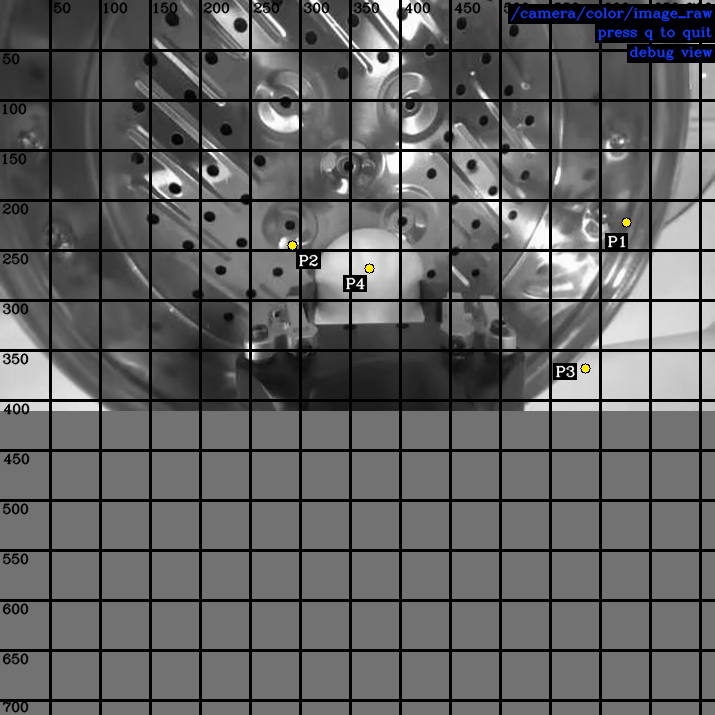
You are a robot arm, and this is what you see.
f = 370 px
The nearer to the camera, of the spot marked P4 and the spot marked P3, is the spot marked P4.
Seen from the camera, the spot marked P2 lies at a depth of 9.3 inches.
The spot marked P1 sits 8.1 inches from the camera.
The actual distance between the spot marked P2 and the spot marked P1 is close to 7.7 inches.
